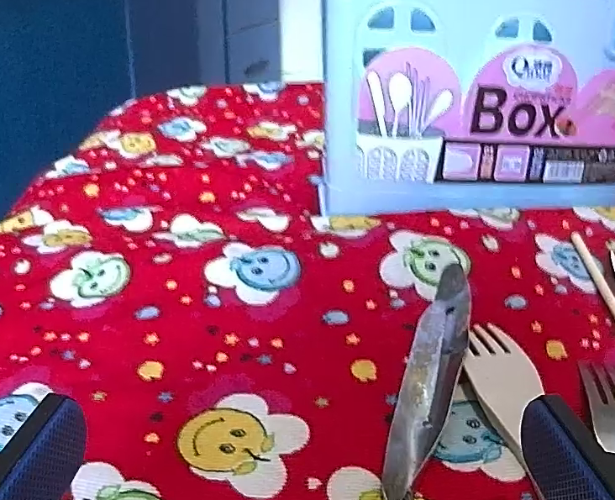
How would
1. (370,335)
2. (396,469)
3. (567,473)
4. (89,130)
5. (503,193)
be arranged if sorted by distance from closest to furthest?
(567,473) < (396,469) < (370,335) < (503,193) < (89,130)

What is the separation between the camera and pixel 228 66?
3.737 ft

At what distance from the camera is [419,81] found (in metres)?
0.230

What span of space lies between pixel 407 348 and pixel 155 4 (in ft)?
2.705

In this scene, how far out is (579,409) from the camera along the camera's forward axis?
15.1 centimetres

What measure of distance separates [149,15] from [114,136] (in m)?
0.507

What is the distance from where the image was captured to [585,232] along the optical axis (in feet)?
0.793

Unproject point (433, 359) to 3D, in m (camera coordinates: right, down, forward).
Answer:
(0.041, 0.035, 0.163)

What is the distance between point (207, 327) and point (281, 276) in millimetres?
39

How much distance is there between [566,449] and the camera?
8.3cm

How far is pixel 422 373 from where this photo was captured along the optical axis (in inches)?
6.31

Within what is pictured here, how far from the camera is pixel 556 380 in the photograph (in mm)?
164

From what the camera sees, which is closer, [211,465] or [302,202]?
[211,465]

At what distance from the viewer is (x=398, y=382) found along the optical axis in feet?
0.561

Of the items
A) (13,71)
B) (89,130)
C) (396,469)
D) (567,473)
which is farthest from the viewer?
(89,130)

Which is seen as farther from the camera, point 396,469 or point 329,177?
point 329,177

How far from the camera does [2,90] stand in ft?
1.722

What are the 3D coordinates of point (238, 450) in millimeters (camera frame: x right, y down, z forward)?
(-20, 59, 144)

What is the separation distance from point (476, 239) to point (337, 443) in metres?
0.123

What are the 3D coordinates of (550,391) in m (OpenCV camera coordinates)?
(0.083, 0.048, 0.159)

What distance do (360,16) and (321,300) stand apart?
0.128 m

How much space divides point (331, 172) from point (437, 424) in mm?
156
